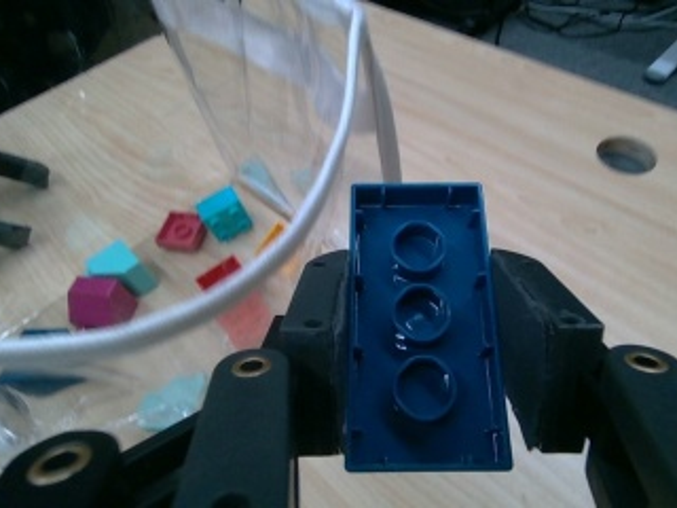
how far away is pixel (422, 288) from the camera in this shot
In m, please.
Answer: 0.092 m.
Can you see whether pixel (544, 382) or the dark blue brick @ (424, 322) is farther from the camera?
Answer: The dark blue brick @ (424, 322).
Check whether the distance from the camera to pixel (331, 299) exceeds 0.05 m. Reply YES or NO.
Answer: YES.
I wonder if pixel (280, 75) is further away from the camera than pixel (383, 248). Reply YES or NO.
Answer: YES.
Based on this photo, what's the distance between pixel (331, 299) and the dark blue brick @ (424, 322), in m?
Answer: 0.023 m.
How far apart, point to point, are pixel (102, 225) and pixel (383, 248), in m?
Answer: 0.369 m.
What's the depth of pixel (102, 225) in this frame, in m?
Answer: 0.409 m.
Checking: how far is pixel (455, 193) from my camera right now, in m?
Answer: 0.110 m.
